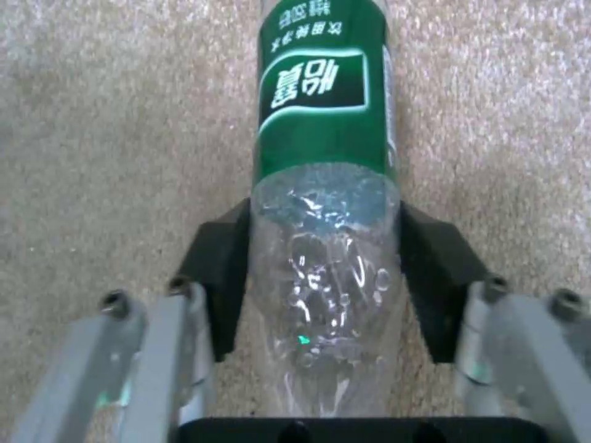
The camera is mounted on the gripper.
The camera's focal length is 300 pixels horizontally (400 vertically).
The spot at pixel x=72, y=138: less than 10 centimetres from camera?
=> no
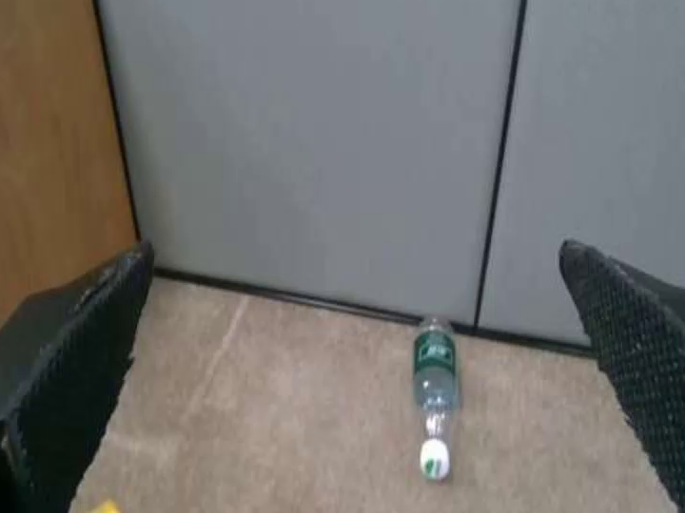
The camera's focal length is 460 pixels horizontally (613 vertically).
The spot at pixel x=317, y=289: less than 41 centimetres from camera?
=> no
